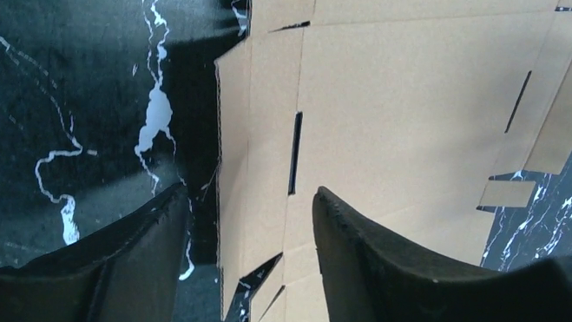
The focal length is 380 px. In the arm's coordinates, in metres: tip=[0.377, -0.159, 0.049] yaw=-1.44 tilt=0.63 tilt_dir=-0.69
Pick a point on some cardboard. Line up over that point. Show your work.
Cardboard: at (441, 79)
Spot straight below the gripper: (220, 160)
Gap right in the image ~ 0.146 m
Gap up in the image ~ 0.018 m
Image right, in the arm's axes = (cos(yaw), sin(yaw)) = (cos(-1.44), sin(-1.44)) = (0.130, -0.991)
Image up, in the arm's axes = (-sin(yaw), cos(yaw)) = (0.991, 0.130)
Move = gap right * image right + gap up * image up = 0.146 * (0.130, -0.991) + 0.018 * (0.991, 0.130) = (0.037, -0.142) m
Goal = tip + move = (0.377, -0.159) + (0.037, -0.142) = (0.414, -0.301) m
Length of the move = sqrt(0.037**2 + (-0.142)**2) = 0.147 m
Already lined up (within 0.02 m)? 0.147 >= 0.02, so no
